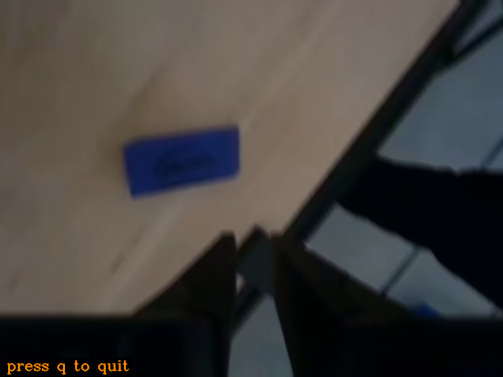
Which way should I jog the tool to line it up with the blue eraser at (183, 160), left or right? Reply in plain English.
left
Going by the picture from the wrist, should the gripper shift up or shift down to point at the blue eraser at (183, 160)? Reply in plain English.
Up, in the image.
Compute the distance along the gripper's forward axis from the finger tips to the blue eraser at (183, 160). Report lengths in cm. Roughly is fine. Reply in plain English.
About 4 centimetres, forward only.
